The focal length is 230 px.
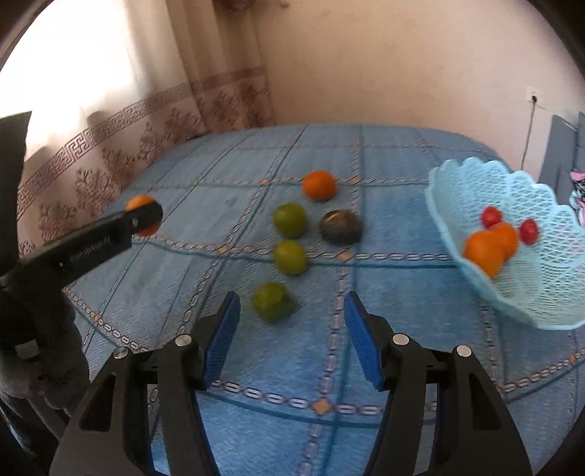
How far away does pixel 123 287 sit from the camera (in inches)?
8.24

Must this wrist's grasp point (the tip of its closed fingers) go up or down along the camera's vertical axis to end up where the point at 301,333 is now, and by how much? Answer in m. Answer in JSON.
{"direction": "down", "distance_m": 0.032}

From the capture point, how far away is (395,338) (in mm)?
74

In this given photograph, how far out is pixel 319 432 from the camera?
103 millimetres

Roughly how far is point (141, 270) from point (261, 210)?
0.546 feet

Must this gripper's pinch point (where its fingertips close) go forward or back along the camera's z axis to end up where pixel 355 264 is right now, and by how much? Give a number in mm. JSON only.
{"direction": "forward", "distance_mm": 64}

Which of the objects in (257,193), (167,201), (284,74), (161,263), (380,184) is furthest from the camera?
(284,74)

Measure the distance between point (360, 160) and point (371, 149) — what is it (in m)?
0.049

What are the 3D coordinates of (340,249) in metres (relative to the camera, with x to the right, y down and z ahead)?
(0.047, 0.008, 0.209)

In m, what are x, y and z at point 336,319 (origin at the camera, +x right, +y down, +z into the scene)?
(0.035, 0.059, 0.160)

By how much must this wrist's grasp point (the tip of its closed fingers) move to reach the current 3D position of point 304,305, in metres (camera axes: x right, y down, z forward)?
(0.010, 0.015, 0.045)

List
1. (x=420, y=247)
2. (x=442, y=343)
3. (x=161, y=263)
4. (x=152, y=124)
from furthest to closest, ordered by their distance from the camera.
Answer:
(x=152, y=124) > (x=161, y=263) > (x=420, y=247) > (x=442, y=343)

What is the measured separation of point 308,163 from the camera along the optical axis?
0.334 metres

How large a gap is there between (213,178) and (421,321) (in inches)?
13.58

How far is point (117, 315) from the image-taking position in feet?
0.599

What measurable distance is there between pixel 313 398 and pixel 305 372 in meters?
0.020

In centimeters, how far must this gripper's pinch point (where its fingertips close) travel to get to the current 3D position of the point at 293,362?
5.1

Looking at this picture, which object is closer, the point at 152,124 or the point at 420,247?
the point at 420,247

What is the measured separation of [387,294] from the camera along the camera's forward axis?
0.166 metres

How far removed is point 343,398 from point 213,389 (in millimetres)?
92

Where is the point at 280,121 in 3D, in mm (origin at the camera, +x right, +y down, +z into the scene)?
(-54, -657, 1123)

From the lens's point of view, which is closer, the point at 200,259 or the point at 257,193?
the point at 200,259

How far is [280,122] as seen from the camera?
112.5 cm

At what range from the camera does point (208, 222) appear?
271 millimetres

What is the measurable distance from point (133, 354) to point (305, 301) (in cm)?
13.5

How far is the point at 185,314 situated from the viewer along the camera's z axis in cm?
18.2

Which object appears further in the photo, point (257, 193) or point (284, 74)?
point (284, 74)
